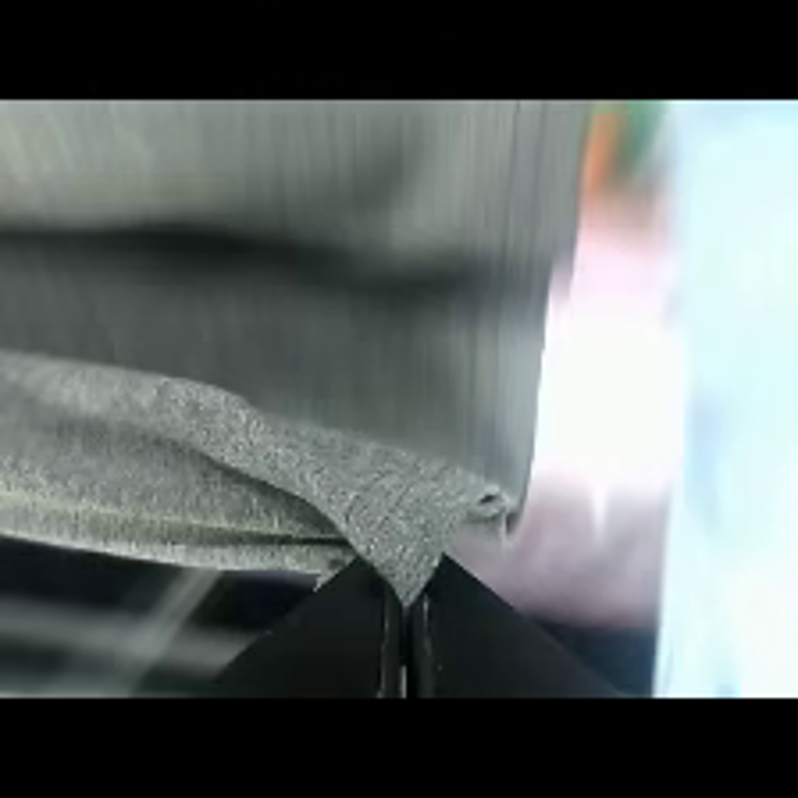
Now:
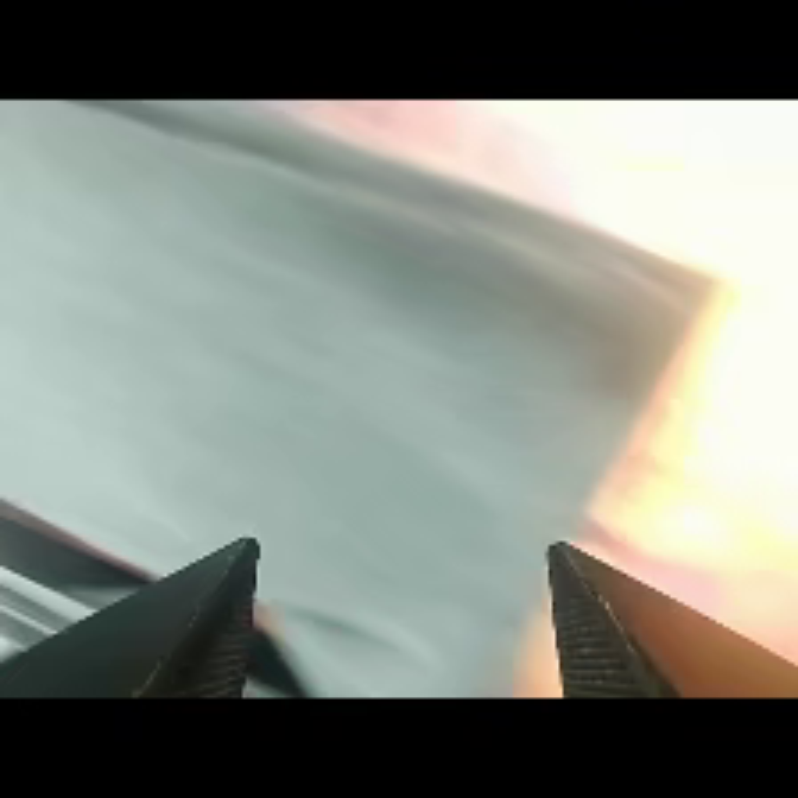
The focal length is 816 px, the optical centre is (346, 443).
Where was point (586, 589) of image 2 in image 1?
on the gripper
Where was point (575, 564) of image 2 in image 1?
on the gripper
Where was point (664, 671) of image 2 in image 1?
on the gripper
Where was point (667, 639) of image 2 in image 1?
on the gripper
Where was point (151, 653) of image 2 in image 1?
on the gripper
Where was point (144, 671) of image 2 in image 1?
on the gripper
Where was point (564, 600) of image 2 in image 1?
on the gripper
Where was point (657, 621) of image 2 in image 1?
on the gripper
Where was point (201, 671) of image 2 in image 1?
on the gripper
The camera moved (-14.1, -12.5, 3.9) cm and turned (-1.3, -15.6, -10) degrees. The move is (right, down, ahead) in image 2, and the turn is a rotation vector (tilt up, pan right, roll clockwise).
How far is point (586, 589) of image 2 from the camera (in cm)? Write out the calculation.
In image 1: it moves with the camera, so can't triangulate
Depth: about 14.9 cm
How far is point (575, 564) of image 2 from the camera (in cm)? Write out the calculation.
In image 1: it moves with the camera, so can't triangulate
Depth: about 15.7 cm
